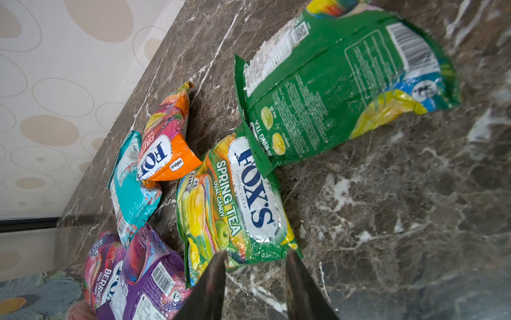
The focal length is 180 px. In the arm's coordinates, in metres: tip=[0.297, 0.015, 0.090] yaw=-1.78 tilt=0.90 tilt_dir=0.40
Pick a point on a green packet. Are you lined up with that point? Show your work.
Green packet: at (340, 83)
Where the gripper would land if lowered straight down: (306, 237)
Gap right in the image ≈ 0.046 m
Gap up in the image ≈ 0.101 m
Image right, in the arm's axes = (cos(yaw), sin(yaw)) = (cos(-1.78), sin(-1.78)) = (-0.208, -0.978)
Image up, in the arm's axes = (-sin(yaw), cos(yaw)) = (0.978, -0.208)
Move = gap right × image right + gap up × image up = 0.046 × (-0.208, -0.978) + 0.101 × (0.978, -0.208) = (0.089, -0.066) m
Goal = tip + move = (0.297, 0.015) + (0.089, -0.066) = (0.386, -0.051) m
Length of the move = √(0.089² + (-0.066)²) = 0.111 m
Lined up (within 0.02 m)? 0.111 ≥ 0.02, so no
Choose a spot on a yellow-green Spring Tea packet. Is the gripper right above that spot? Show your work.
Yellow-green Spring Tea packet: at (232, 199)
Where the gripper would land if lowered straight down: (306, 237)
Gap right in the image ≈ -0.059 m
Gap up in the image ≈ 0.031 m
Image right, in the arm's axes = (cos(yaw), sin(yaw)) = (cos(-1.78), sin(-1.78)) = (-0.208, -0.978)
Image up, in the arm's axes = (-sin(yaw), cos(yaw)) = (0.978, -0.208)
Move = gap right × image right + gap up × image up = -0.059 × (-0.208, -0.978) + 0.031 × (0.978, -0.208) = (0.043, 0.051) m
Goal = tip + move = (0.297, 0.015) + (0.043, 0.051) = (0.340, 0.066) m
Length of the move = √(0.043² + 0.051²) = 0.067 m
Lined up (within 0.02 m)? 0.067 ≥ 0.02, so no
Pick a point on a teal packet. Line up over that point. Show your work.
Teal packet: at (130, 188)
Where the gripper would land if lowered straight down: (306, 237)
Gap right in the image ≈ -0.263 m
Gap up in the image ≈ 0.049 m
Image right, in the arm's axes = (cos(yaw), sin(yaw)) = (cos(-1.78), sin(-1.78)) = (-0.208, -0.978)
Image up, in the arm's axes = (-sin(yaw), cos(yaw)) = (0.978, -0.208)
Move = gap right × image right + gap up × image up = -0.263 × (-0.208, -0.978) + 0.049 × (0.978, -0.208) = (0.103, 0.247) m
Goal = tip + move = (0.297, 0.015) + (0.103, 0.247) = (0.400, 0.262) m
Length of the move = √(0.103² + 0.247²) = 0.268 m
Lined up to begin with (within 0.02 m)? 0.268 ≥ 0.02, so no
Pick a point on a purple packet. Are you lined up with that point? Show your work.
Purple packet: at (149, 276)
Where the gripper would land if lowered straight down: (306, 237)
Gap right in the image ≈ -0.196 m
Gap up in the image ≈ -0.057 m
Image right, in the arm's axes = (cos(yaw), sin(yaw)) = (cos(-1.78), sin(-1.78)) = (-0.208, -0.978)
Image up, in the arm's axes = (-sin(yaw), cos(yaw)) = (0.978, -0.208)
Move = gap right × image right + gap up × image up = -0.196 × (-0.208, -0.978) + (-0.057) × (0.978, -0.208) = (-0.015, 0.204) m
Goal = tip + move = (0.297, 0.015) + (-0.015, 0.204) = (0.282, 0.219) m
Length of the move = √((-0.015)² + 0.204²) = 0.205 m
Lined up (within 0.02 m)? 0.205 ≥ 0.02, so no
